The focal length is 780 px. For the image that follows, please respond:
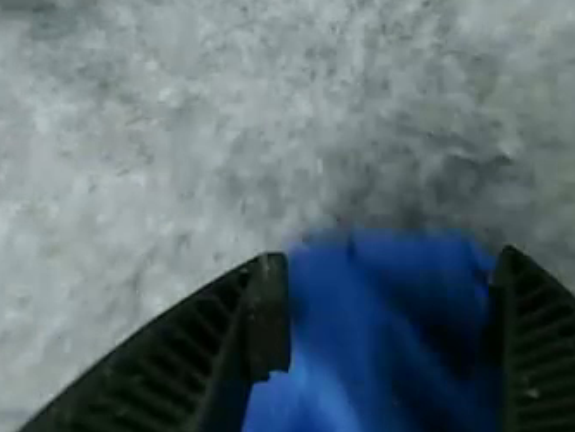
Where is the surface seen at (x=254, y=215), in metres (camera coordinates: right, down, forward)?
(-0.006, 0.000, 0.139)

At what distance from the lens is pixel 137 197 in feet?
0.453

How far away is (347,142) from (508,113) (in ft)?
0.089

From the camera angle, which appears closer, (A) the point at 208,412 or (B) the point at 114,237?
(A) the point at 208,412

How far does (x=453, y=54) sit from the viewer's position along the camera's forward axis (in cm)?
12.4

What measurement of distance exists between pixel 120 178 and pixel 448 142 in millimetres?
57

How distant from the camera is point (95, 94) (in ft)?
0.421

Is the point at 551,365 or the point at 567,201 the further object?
the point at 567,201

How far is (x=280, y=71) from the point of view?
0.413ft

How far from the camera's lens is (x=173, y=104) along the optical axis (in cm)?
12.9

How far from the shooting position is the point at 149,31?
0.404ft

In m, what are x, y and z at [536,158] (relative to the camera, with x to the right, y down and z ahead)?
(0.042, -0.010, 0.132)

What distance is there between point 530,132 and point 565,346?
42 millimetres

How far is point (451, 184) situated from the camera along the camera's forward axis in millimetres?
135

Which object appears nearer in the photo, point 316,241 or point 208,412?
point 208,412

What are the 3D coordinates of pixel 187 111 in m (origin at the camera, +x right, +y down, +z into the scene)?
(-0.017, -0.017, 0.130)

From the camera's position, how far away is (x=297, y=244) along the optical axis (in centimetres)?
14.2

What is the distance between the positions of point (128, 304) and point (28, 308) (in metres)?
0.019

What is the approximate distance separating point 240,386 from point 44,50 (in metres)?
0.061

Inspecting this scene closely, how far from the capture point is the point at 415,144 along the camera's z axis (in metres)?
0.132

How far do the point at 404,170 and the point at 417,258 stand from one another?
1.5cm
